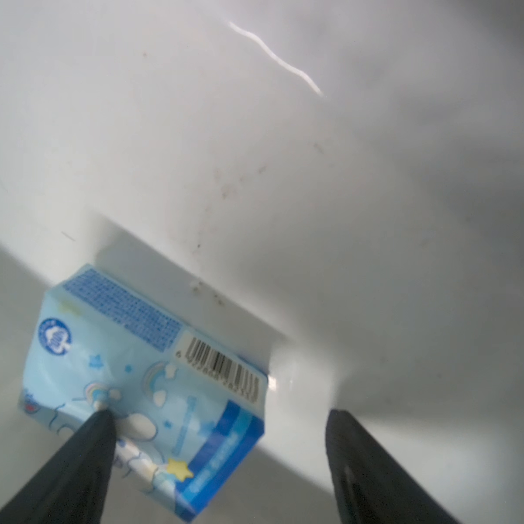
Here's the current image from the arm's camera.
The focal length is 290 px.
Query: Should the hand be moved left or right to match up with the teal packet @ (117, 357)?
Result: left
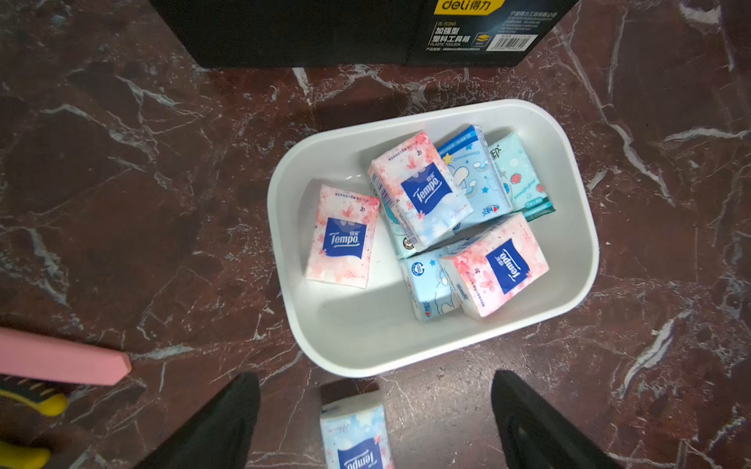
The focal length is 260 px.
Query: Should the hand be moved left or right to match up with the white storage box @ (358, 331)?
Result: left
